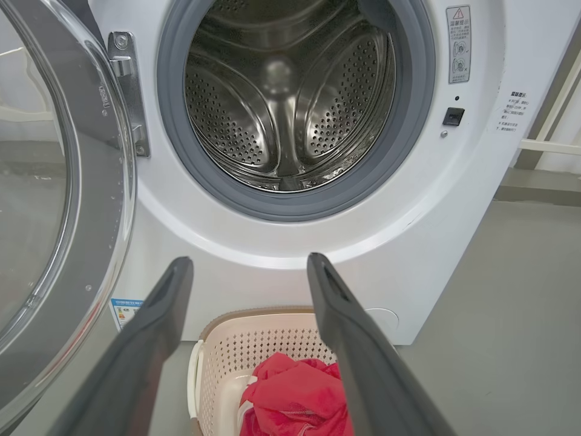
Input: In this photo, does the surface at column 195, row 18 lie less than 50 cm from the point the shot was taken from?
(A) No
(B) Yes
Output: (B)
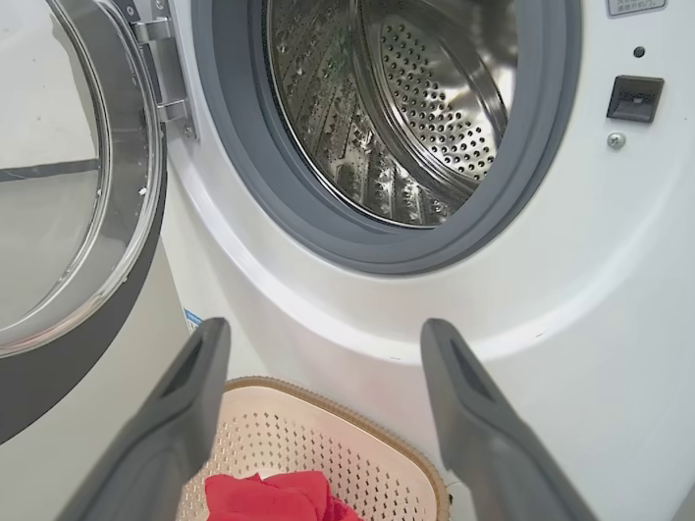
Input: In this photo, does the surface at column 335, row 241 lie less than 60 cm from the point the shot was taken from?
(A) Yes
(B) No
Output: (A)
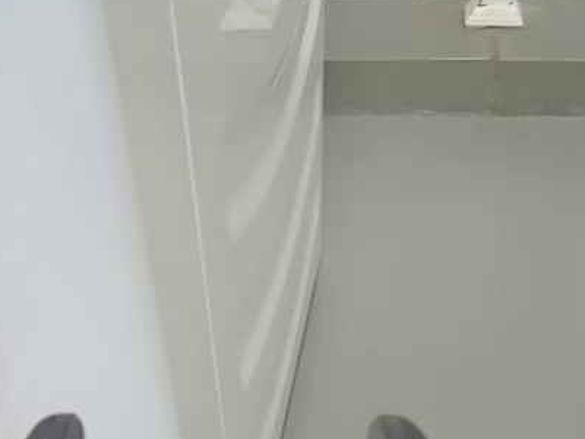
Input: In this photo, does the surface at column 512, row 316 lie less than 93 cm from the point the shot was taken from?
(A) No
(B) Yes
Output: (B)
